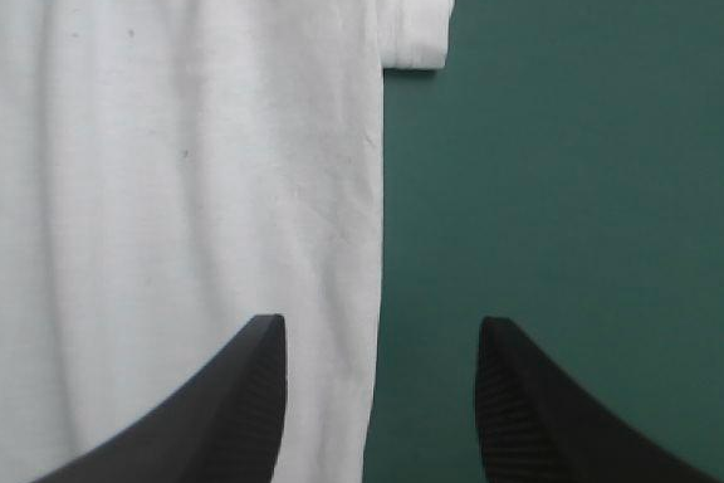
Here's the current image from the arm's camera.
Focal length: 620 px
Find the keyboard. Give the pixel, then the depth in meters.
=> I don't see any keyboard in this image.
In the left-right direction, how far is the teal-green cover seen at <603, 176> from the fingers?
=> Right by 0.094 meters
